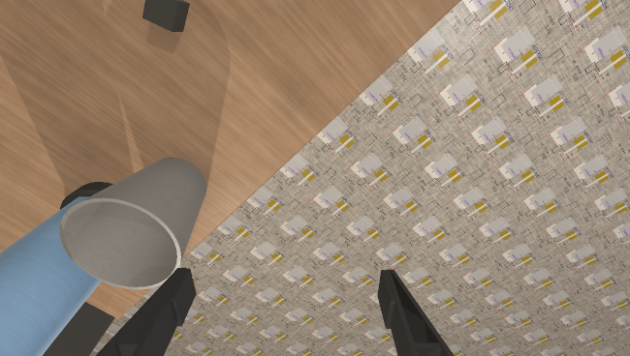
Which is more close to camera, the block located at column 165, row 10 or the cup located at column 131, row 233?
the block
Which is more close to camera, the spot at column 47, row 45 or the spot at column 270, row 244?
the spot at column 47, row 45
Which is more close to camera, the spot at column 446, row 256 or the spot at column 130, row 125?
the spot at column 130, row 125
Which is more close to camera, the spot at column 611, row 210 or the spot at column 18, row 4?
the spot at column 18, row 4
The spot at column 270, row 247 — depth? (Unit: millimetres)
about 1230mm
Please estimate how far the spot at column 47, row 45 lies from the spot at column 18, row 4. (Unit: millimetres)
about 34mm
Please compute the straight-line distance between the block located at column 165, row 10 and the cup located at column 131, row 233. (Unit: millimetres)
about 204mm
